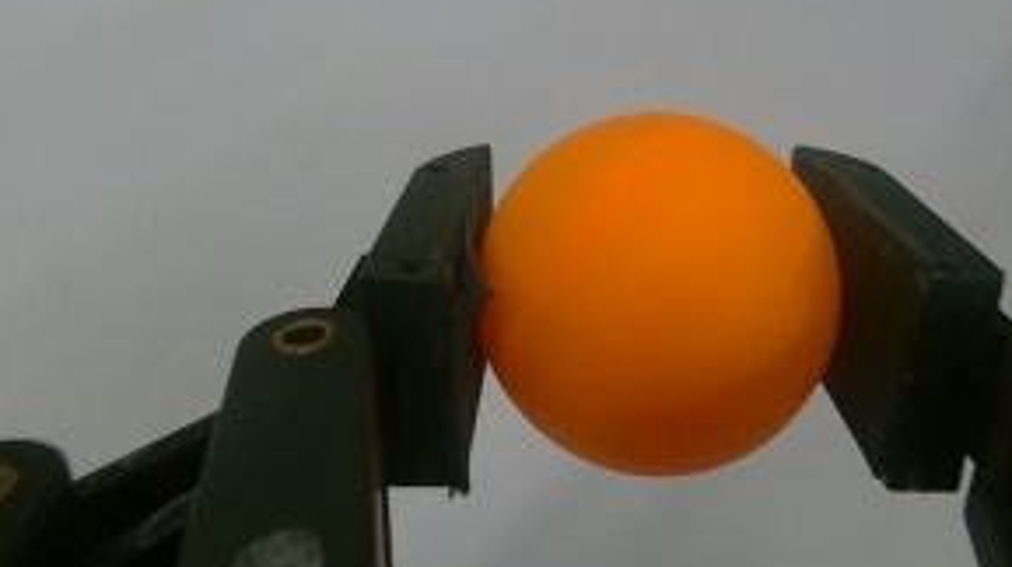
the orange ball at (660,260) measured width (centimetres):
3.9
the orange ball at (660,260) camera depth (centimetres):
8.0
